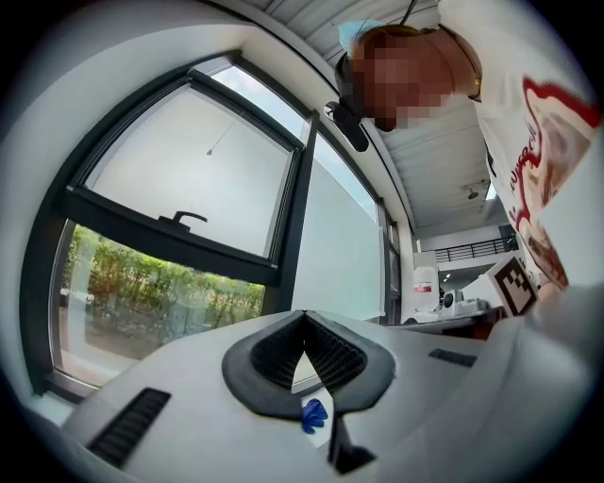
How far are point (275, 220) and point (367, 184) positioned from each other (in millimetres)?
1873

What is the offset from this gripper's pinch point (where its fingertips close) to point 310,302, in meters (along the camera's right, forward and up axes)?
(0.043, 0.698, -0.318)

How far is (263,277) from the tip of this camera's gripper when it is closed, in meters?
0.493

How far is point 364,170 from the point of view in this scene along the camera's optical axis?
178.8cm

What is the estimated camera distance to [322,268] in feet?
3.025

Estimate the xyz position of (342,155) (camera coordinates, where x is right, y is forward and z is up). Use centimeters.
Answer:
(46.8, 150.1, 100.8)

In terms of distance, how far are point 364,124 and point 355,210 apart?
0.996 m

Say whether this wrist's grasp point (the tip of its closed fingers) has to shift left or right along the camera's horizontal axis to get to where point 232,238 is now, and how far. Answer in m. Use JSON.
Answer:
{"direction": "left", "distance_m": 0.282}

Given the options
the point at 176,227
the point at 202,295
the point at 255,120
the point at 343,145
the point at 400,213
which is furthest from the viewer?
the point at 400,213

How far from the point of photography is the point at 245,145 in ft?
2.059

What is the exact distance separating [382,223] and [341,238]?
1380mm

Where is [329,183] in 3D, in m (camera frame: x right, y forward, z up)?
(0.239, 1.178, 0.497)

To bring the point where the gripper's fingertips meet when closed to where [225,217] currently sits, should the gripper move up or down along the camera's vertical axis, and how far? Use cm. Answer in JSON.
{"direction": "up", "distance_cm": 14.4}

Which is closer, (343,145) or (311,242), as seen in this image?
(311,242)

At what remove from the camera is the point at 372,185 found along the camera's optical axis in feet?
6.706

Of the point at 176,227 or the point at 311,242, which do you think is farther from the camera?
the point at 311,242

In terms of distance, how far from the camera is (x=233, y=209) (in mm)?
548

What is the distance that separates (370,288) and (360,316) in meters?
0.381

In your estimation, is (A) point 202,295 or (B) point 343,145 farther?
(B) point 343,145

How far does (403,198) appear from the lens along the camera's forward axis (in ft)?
7.661

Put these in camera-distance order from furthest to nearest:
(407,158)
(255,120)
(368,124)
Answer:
1. (407,158)
2. (368,124)
3. (255,120)

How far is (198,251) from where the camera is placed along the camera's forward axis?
0.410 meters

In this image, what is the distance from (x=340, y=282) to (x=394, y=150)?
205.8 centimetres

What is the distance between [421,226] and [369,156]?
137.22 inches

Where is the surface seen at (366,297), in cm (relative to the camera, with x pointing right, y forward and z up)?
(68.0, 137.3, -60.8)

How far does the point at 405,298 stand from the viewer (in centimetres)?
222.8

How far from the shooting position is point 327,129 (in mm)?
1314
